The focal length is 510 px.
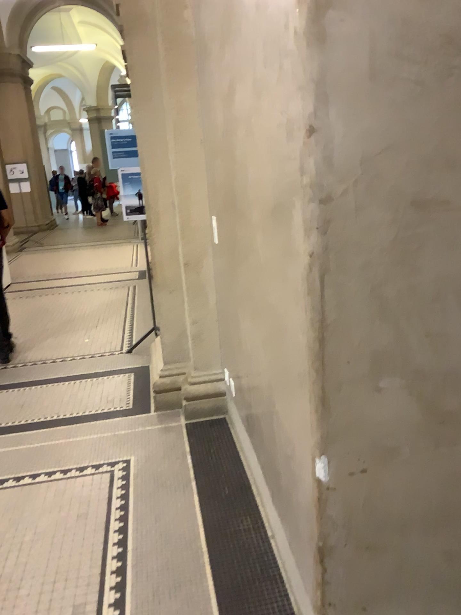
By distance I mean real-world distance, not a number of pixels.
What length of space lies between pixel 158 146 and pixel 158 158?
0.22 feet

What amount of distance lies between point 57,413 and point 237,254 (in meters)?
1.93

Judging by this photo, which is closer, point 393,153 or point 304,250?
point 393,153

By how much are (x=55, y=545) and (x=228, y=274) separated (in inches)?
55.0

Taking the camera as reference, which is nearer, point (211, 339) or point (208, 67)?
point (208, 67)

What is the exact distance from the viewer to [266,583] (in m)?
1.87

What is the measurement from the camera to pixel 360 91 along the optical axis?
1070 millimetres

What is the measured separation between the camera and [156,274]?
3.23 m

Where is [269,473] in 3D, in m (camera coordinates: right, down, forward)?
(0.15, 0.65, 1.98)

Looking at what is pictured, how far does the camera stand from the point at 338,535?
1382mm

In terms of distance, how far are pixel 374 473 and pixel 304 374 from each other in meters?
0.32

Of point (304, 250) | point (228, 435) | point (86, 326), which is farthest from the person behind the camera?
point (86, 326)

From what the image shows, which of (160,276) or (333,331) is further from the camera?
(160,276)

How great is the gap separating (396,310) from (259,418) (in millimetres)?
1021

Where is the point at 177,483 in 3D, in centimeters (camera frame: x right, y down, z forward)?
(-27, 88, 252)

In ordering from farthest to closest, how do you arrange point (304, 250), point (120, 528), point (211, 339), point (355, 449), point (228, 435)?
point (211, 339) → point (228, 435) → point (120, 528) → point (355, 449) → point (304, 250)

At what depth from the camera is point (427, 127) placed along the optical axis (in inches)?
42.4

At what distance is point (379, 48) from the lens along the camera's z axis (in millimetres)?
1042

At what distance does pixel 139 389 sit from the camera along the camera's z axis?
3.62m

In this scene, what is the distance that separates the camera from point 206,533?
7.10 ft

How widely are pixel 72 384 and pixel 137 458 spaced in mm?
1262

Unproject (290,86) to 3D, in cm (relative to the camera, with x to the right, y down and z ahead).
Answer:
(14, -50, 117)

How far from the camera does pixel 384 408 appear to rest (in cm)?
127
